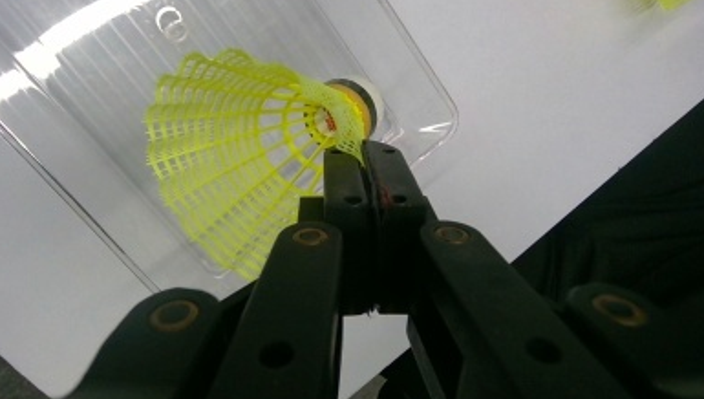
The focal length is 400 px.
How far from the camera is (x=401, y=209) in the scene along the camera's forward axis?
8.6cm

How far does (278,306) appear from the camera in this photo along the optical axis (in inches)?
2.37

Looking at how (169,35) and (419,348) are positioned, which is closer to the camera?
(419,348)

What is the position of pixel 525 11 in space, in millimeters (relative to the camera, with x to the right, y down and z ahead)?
(118, -127, 272)

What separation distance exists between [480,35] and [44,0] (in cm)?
25.4

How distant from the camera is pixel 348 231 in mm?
88

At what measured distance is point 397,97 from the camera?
0.257 metres

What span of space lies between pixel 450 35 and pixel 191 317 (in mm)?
253

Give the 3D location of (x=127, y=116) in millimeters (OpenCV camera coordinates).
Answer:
(-127, -47, 218)

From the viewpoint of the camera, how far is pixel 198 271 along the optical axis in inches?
9.42

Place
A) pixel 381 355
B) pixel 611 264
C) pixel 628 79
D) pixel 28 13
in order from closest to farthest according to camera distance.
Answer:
pixel 28 13 < pixel 381 355 < pixel 628 79 < pixel 611 264

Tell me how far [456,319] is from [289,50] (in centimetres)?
20.9

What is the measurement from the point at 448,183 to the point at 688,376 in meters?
0.227

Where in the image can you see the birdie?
(225, 152)

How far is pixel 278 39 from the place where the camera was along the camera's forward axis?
23.3 cm

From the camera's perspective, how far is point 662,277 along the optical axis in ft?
1.283

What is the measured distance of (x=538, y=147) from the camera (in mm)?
289

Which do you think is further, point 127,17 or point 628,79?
point 628,79
